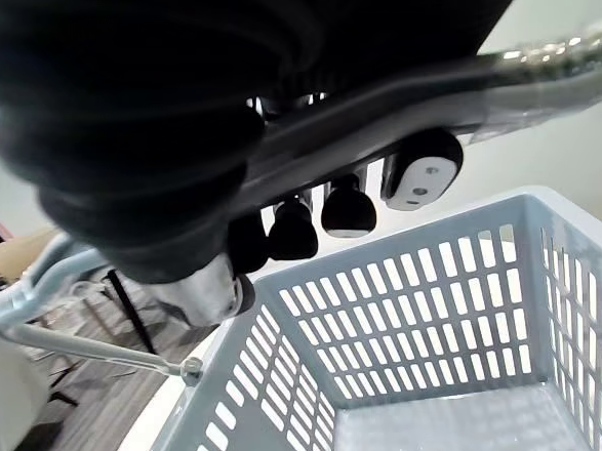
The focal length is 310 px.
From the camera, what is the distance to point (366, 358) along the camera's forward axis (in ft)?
1.030

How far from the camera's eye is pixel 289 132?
0.228 feet

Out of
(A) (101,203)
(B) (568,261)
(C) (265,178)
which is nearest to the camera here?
(A) (101,203)

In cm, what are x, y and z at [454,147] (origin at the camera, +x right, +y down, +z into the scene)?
(3.5, -1.8, 7.4)

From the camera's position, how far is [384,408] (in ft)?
1.060

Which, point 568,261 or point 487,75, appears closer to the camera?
point 487,75

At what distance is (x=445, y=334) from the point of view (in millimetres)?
286

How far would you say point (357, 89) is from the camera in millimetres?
67

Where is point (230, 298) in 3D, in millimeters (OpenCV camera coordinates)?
(-21, 22, 92)

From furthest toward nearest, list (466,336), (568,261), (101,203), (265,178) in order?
(466,336) > (568,261) > (265,178) > (101,203)

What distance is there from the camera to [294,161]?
0.072 metres

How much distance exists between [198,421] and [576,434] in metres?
0.293

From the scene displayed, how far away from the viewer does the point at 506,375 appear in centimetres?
29.0

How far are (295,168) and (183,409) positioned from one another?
0.177m

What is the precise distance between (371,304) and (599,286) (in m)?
0.158

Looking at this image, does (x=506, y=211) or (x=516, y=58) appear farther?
(x=506, y=211)

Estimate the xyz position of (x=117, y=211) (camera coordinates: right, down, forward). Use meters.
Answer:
(-0.034, -0.003, 0.055)

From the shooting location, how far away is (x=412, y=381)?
1.027ft

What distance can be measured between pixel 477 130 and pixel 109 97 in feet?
0.244

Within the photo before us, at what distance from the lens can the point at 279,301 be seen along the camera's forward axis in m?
0.300

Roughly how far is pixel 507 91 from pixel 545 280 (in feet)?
0.742

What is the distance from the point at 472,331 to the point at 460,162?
258mm

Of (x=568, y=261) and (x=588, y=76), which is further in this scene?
(x=568, y=261)
